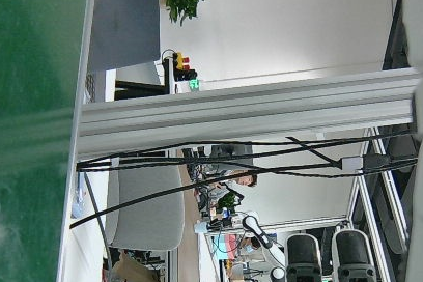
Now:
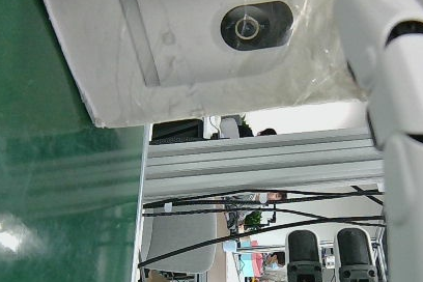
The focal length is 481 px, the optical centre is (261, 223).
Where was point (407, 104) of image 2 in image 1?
moved
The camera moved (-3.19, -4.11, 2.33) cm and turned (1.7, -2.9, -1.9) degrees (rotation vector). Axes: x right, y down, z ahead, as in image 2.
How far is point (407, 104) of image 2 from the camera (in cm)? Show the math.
Match in image 1: it moved, so can't triangulate
Estimated depth ≈ 8.5 cm
